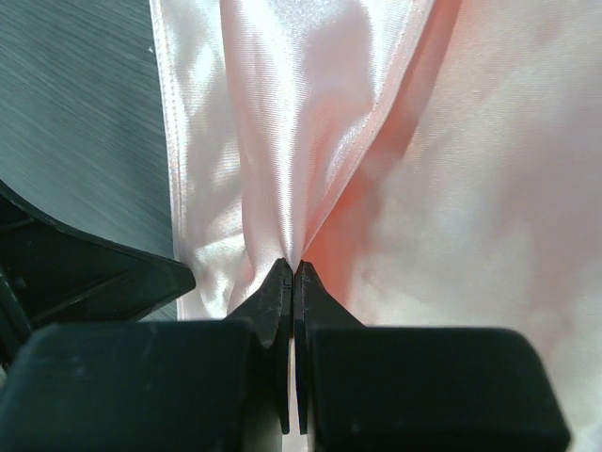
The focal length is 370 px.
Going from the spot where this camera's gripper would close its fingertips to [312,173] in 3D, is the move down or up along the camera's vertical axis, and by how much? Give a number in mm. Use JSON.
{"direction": "up", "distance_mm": 40}

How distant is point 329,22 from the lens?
0.480 ft

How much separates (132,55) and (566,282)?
0.228m

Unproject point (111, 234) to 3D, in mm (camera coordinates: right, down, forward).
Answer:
(-130, 6, 249)

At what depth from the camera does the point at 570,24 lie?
0.112m

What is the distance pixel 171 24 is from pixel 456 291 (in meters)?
0.181

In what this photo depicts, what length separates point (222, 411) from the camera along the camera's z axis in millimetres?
33

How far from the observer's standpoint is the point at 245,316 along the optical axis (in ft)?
0.287

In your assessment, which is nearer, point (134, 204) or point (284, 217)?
point (284, 217)

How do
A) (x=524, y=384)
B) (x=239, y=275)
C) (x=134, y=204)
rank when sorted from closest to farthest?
(x=524, y=384) → (x=239, y=275) → (x=134, y=204)

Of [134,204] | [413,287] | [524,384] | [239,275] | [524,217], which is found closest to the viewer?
[524,384]

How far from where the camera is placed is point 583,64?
0.113 metres

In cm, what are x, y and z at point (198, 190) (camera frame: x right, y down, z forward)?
(-5.7, -1.9, 20.1)

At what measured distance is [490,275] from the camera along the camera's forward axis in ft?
0.465

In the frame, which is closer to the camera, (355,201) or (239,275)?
(355,201)

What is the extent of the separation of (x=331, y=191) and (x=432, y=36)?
7.0cm

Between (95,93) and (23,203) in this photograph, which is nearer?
(23,203)

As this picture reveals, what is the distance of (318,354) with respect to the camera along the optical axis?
3.4 cm

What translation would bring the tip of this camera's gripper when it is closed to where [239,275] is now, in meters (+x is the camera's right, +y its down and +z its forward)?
(-0.032, 0.009, 0.054)

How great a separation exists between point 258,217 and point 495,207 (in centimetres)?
10.3

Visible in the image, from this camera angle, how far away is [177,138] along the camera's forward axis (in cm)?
19.8

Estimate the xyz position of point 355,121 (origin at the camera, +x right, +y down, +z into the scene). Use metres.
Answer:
(0.022, -0.044, 0.154)

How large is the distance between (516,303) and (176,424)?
0.475 feet

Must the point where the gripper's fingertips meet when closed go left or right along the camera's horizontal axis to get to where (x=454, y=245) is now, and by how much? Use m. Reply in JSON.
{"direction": "right", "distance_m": 0.063}

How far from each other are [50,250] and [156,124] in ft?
0.280

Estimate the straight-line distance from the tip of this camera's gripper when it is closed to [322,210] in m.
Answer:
0.031

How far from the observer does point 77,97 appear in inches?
8.97
